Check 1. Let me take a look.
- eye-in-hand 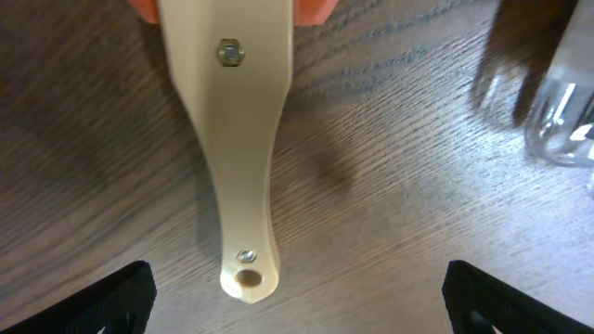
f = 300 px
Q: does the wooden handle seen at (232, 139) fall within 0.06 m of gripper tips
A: Yep.
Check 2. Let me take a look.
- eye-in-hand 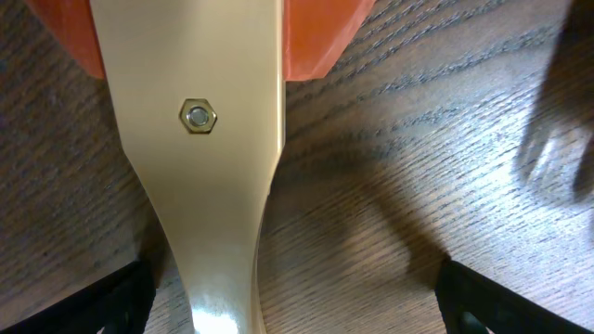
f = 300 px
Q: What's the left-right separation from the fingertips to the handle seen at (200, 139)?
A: Left by 0.020 m.
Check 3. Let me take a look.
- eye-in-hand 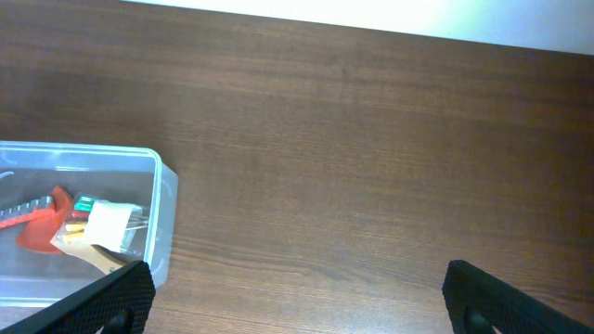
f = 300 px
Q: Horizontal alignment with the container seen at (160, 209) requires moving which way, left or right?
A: Left.
